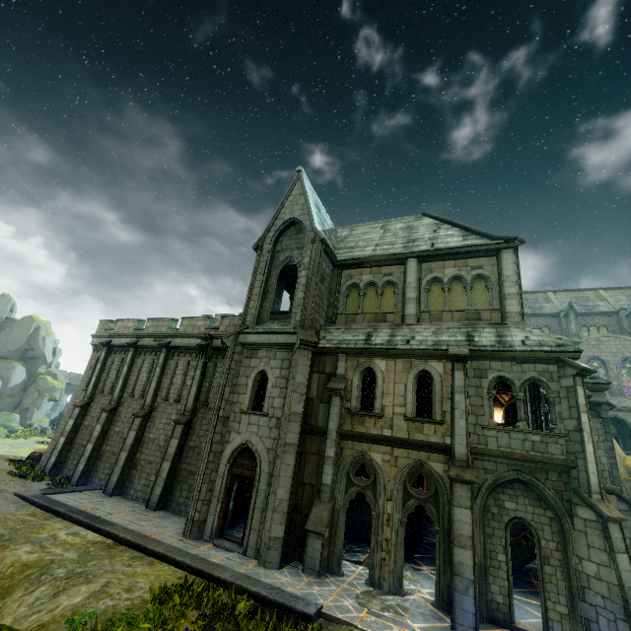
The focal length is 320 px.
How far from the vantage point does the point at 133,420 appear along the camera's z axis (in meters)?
19.1

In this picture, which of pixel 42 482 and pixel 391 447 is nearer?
pixel 391 447

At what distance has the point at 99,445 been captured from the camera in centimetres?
1973

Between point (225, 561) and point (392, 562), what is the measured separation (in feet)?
19.4

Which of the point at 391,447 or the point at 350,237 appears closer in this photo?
the point at 391,447

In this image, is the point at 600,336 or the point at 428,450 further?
the point at 600,336

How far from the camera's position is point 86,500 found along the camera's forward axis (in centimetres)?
1583

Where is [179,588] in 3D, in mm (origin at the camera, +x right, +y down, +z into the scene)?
(-3605, 7250, 8391)

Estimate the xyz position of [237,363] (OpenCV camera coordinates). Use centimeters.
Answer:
(-384, 234, 1544)

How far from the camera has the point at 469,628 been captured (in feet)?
28.9

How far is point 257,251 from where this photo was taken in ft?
58.4

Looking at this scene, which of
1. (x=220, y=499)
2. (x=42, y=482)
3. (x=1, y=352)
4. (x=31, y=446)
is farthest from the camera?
(x=1, y=352)

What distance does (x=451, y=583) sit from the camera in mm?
9375

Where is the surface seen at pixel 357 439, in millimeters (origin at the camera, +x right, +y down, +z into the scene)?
(1699, 5016, 12789)

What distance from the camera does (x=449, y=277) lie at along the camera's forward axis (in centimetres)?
1534

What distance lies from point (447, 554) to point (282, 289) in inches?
581

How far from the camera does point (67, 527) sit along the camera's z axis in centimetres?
1259

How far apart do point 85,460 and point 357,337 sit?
18.2 m

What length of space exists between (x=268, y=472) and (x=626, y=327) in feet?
155

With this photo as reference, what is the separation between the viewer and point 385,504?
11594 mm

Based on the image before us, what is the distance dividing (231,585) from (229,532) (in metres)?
5.03

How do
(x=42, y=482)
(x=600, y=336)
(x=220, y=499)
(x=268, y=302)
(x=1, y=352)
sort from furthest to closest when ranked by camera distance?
1. (x=1, y=352)
2. (x=600, y=336)
3. (x=42, y=482)
4. (x=268, y=302)
5. (x=220, y=499)

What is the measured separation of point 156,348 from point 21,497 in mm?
9676
